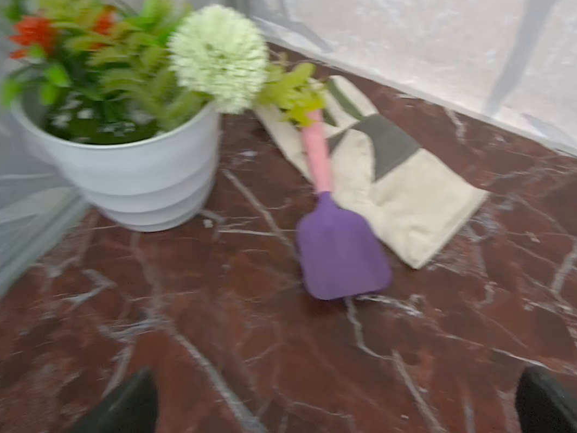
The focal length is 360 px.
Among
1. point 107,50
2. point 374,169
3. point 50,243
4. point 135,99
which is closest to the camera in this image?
point 107,50

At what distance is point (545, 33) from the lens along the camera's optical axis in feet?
1.267

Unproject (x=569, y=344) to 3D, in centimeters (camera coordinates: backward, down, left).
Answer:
(-29.2, 10.3, -24.1)

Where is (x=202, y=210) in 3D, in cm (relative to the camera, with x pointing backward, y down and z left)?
(-35.6, -0.7, 7.8)

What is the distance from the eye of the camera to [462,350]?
288 millimetres

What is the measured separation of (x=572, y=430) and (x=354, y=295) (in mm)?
245

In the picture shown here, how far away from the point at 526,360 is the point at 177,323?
0.279 meters

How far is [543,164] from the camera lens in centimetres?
41.2

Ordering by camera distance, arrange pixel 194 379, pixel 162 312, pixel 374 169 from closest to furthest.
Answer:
pixel 194 379 → pixel 162 312 → pixel 374 169

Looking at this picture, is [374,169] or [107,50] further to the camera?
[374,169]

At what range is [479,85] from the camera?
464 mm

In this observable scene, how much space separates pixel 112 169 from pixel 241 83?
9.8cm

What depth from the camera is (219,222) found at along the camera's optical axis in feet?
1.142

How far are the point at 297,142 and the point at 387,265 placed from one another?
0.524 ft

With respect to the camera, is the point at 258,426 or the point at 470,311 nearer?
the point at 258,426

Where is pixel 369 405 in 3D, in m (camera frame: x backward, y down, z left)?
(-0.267, 0.125, -0.060)

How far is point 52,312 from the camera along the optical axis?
0.983ft

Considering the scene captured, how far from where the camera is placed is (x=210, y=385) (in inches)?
10.77

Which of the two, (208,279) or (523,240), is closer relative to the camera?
(208,279)

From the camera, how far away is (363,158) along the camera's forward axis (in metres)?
0.380

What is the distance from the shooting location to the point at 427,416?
263 millimetres

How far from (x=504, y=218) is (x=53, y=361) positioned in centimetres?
40.5

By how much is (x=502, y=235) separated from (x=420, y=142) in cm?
13.8
